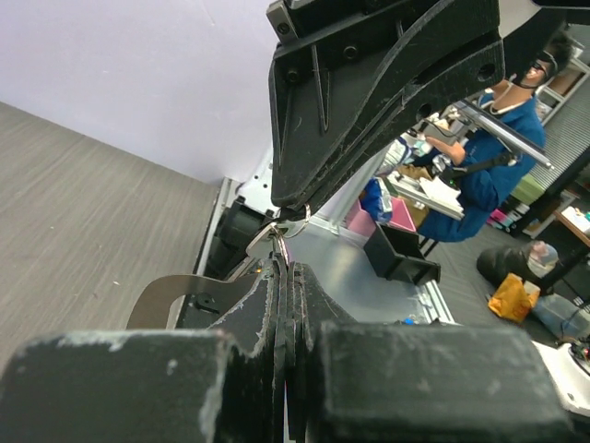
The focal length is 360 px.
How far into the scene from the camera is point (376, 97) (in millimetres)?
145

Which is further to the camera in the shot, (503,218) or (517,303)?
(503,218)

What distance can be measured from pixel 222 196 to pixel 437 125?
22.65 inches

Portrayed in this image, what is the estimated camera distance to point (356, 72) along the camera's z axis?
16.4 centimetres

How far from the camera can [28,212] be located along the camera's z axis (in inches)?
21.04

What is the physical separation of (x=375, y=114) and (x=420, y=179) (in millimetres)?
1418

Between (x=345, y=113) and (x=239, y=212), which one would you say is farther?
(x=239, y=212)

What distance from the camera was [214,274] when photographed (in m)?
0.592

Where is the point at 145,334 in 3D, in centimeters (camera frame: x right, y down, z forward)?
(-1.4, 1.1, 3.4)

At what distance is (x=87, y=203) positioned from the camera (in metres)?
0.602

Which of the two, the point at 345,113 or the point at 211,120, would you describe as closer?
the point at 345,113

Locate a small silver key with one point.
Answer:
(263,242)

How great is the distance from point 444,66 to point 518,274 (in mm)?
3293

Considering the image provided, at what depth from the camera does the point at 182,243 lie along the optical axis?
2.086 feet

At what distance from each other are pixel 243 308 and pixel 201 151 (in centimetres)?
77.7

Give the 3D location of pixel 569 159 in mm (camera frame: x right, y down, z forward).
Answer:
(2923, -687, 3824)

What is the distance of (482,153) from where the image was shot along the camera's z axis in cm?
137.0

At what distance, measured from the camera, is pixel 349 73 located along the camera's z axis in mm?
166
